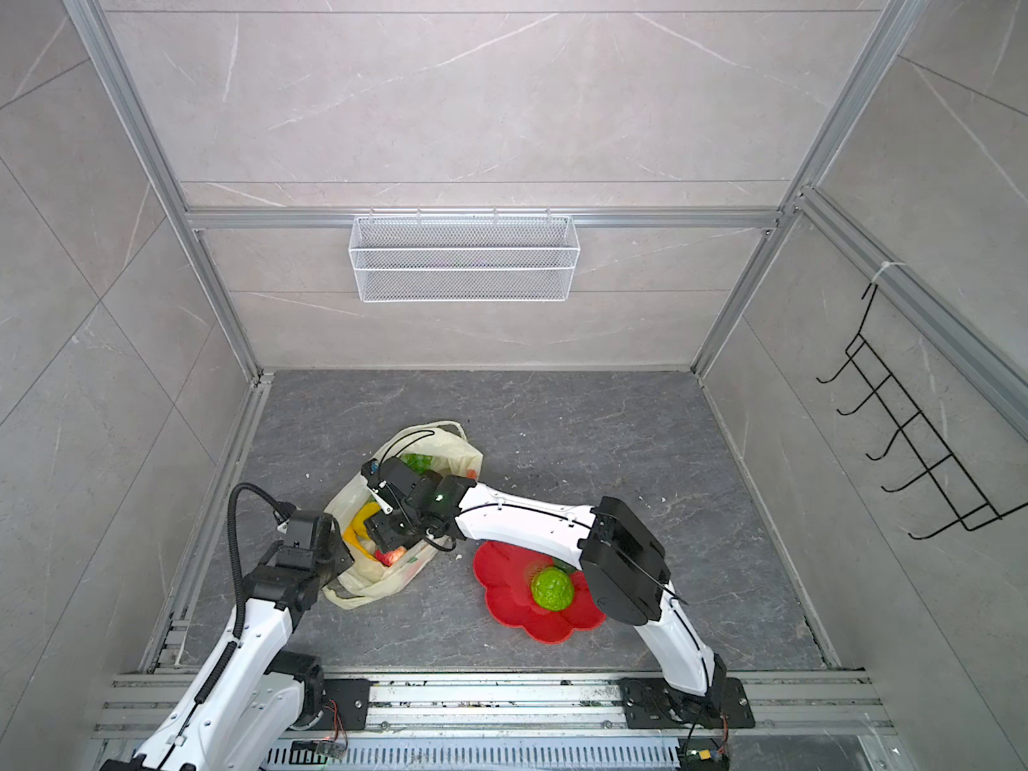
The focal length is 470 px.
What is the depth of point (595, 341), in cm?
121.1
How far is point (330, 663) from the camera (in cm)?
79.4
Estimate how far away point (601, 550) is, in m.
0.505
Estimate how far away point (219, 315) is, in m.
1.094
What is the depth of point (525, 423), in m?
1.123
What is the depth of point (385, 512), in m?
0.781
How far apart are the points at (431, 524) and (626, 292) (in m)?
0.758
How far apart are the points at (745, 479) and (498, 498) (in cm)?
77.4
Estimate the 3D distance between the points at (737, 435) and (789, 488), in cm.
18.4
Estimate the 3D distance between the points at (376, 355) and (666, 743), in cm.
99.9
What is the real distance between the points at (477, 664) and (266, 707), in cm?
34.8
